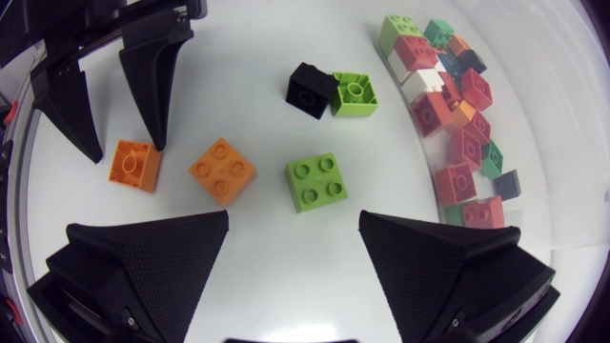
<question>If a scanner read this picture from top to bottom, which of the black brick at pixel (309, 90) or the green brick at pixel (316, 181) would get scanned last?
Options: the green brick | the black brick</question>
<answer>the green brick</answer>
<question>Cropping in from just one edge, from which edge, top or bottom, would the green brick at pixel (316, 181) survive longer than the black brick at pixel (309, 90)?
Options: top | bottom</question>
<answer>top</answer>
